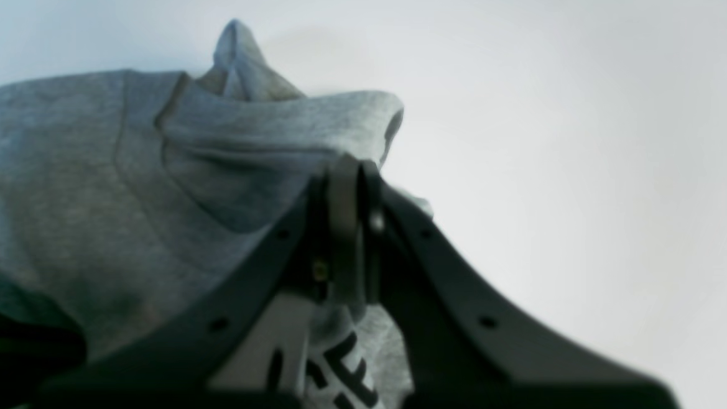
Tell me if pixel (537,390) is beyond 85 mm from the camera. (Y/N)

N.

What depth would a depth sensor at the camera report for pixel (573,370)? Report lengths in mm.

51 mm.

Tell me which of pixel (235,307) and pixel (450,42) is more distant from the lens.

Pixel (450,42).

Estimate depth: pixel (398,2). Report lengths in mm.

213 mm.

